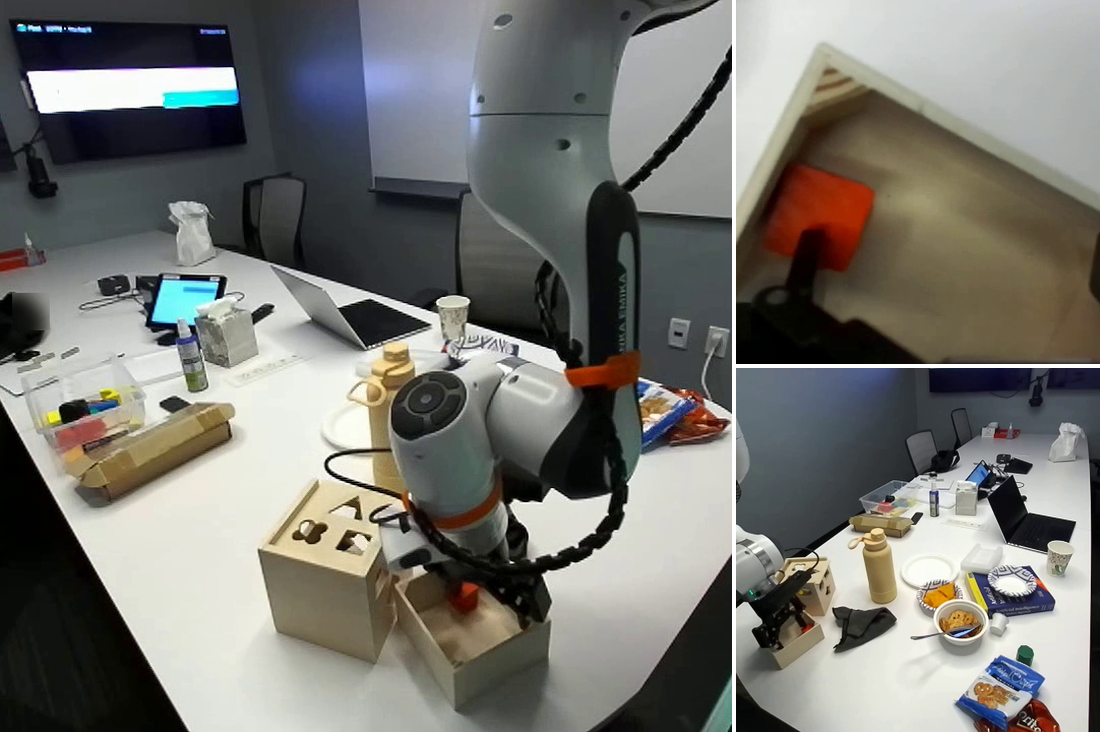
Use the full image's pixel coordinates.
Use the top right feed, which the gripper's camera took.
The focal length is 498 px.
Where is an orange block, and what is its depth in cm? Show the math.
Pixel: (825, 206)
Edges: (773, 203), (861, 233)
Size in the image = sqrt((861 - 773)**2 + (233 - 203)**2) = 93 px
True size ~ 3.2 cm
Distance from the camera = focal length * true size / size in the image = 498 * 3.2 / 93 = 17.1 cm
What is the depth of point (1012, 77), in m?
0.194
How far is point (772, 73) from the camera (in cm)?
18.9
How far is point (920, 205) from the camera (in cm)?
19.5
